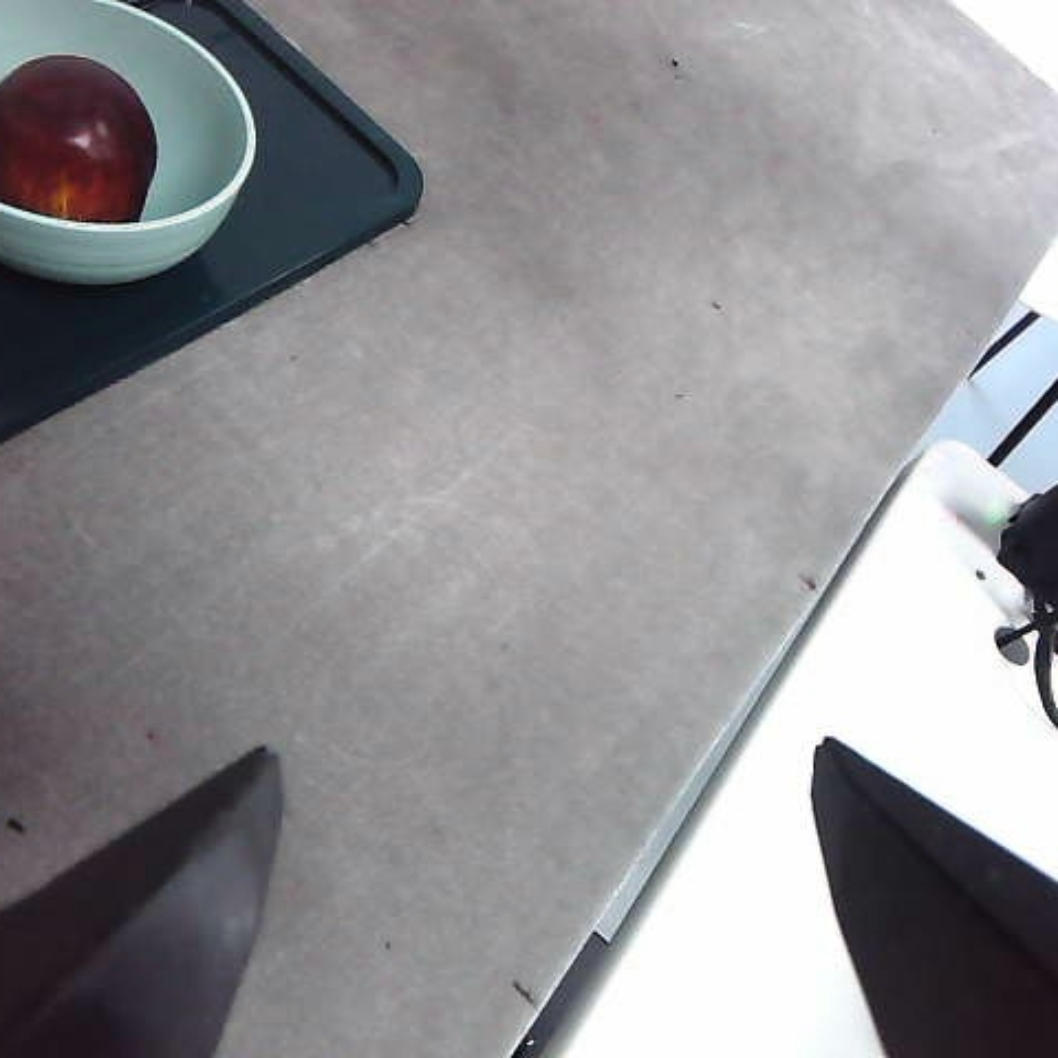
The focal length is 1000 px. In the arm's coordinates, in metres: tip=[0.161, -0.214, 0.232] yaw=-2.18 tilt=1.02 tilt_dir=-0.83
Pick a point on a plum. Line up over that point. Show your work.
Plum: at (67, 139)
Where the gripper would land: (309, 1047)
Offset right in the picture ≈ -0.128 m
Offset up in the picture ≈ 0.259 m
Picture right, in the arm's axes = (cos(yaw), sin(yaw)) = (cos(-2.18), sin(-2.18)) = (-0.572, -0.820)
Picture up, in the arm's axes = (-sin(yaw), cos(yaw)) = (0.820, -0.572)
Move = offset right × picture right + offset up × picture up = -0.128 × (-0.572, -0.820) + 0.259 × (0.820, -0.572) = (0.286, -0.043) m
New position = tip + move = (0.161, -0.214) + (0.286, -0.043) = (0.447, -0.257) m
Distance to move = √(0.286² + (-0.043)²) = 0.289 m
Already lined up (within 0.02 m)? 0.289 ≥ 0.02, so no
